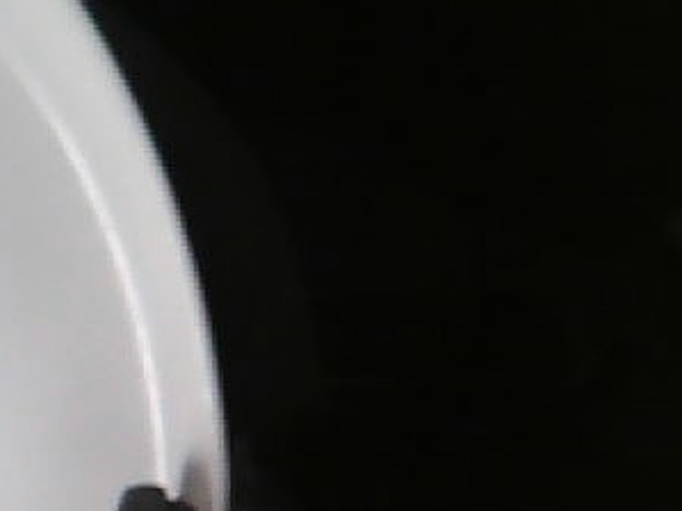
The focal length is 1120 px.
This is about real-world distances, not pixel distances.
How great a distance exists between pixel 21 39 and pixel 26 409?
0.04 m

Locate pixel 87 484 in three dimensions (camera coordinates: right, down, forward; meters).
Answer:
(-0.027, 0.025, 0.119)

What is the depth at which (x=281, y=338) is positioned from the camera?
15.8 centimetres

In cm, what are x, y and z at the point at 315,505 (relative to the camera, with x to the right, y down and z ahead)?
(-0.3, 3.4, 15.4)

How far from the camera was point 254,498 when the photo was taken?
8.9cm

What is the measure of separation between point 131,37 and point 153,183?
1.89 inches

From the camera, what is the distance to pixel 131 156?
4.75 inches

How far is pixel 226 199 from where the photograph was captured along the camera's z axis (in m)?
0.16

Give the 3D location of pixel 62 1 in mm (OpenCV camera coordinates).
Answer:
(-31, -28, 122)

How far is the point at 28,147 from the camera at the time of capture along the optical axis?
122 millimetres

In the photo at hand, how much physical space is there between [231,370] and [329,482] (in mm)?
20

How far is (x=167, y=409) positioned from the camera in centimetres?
11.6

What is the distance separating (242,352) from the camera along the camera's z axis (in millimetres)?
158

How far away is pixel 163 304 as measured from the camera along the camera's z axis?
0.392 feet

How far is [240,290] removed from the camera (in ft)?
0.52
